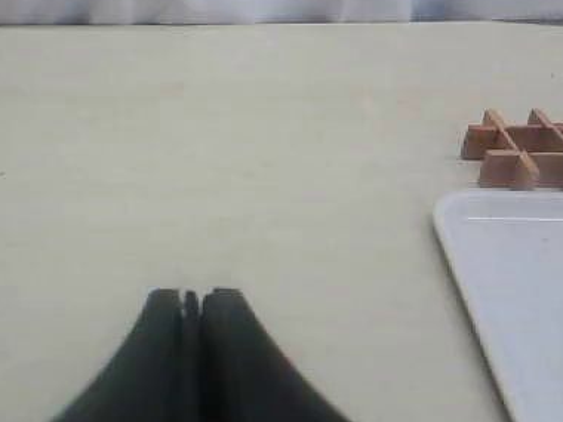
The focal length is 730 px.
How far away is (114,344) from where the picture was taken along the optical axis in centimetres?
34.9

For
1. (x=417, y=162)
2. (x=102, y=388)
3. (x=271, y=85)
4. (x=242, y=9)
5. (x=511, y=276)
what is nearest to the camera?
(x=102, y=388)

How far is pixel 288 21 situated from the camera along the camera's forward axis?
68.1 centimetres

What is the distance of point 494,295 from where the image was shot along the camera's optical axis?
397mm

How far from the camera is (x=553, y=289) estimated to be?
40.5 centimetres

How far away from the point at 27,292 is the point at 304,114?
25.3cm

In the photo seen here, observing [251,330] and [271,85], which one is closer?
[251,330]

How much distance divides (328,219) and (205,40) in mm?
272

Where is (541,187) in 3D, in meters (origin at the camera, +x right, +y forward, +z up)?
(0.163, 0.485, 0.016)

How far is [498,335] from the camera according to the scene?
0.374m

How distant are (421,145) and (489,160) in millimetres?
51

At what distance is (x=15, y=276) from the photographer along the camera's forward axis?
38.1 cm

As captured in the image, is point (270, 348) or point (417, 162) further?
point (417, 162)

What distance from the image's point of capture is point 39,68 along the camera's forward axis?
581 mm

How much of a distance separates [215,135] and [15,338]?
0.713 ft

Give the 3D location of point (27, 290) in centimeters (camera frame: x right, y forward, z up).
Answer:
(-13.3, 37.4, -4.2)

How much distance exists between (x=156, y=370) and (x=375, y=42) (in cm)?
60.1

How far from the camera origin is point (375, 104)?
56.0 centimetres

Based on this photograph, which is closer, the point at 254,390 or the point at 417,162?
the point at 254,390

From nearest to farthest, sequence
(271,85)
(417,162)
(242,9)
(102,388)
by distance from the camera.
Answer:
(102,388), (417,162), (271,85), (242,9)

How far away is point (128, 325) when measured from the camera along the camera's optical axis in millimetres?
359

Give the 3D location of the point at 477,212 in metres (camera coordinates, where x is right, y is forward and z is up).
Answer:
(0.117, 0.454, 0.000)

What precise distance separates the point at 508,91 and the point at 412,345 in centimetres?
29.9
